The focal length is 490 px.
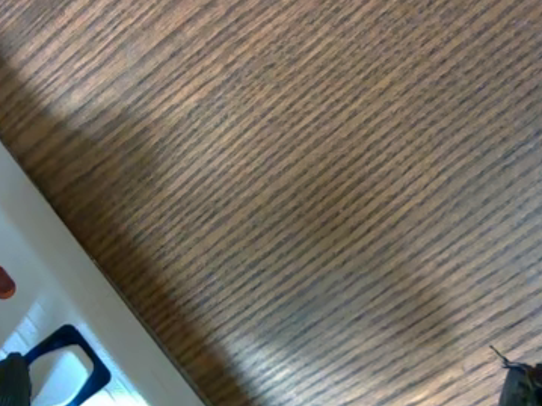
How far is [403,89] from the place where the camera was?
10.5 cm

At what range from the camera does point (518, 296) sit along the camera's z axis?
0.352 feet

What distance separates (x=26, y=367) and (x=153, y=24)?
0.077 metres

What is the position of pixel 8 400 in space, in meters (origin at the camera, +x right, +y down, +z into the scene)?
(-0.047, 0.036, 0.087)

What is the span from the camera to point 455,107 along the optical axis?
104 millimetres

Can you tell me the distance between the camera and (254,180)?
0.113m

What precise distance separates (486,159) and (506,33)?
0.026m

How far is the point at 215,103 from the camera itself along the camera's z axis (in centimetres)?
11.2

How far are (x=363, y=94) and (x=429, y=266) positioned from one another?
0.134ft

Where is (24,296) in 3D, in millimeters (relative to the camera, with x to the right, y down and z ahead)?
(-52, 20, 103)

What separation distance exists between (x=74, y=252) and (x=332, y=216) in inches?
2.39

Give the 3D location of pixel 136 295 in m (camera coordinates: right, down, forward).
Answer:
(-0.033, 0.023, 0.121)

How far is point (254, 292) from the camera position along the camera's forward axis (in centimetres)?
11.7

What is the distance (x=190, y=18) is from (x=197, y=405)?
9.0cm

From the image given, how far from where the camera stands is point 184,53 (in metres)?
0.112

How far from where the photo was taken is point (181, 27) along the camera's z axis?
111 millimetres

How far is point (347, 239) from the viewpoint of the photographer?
0.366 feet
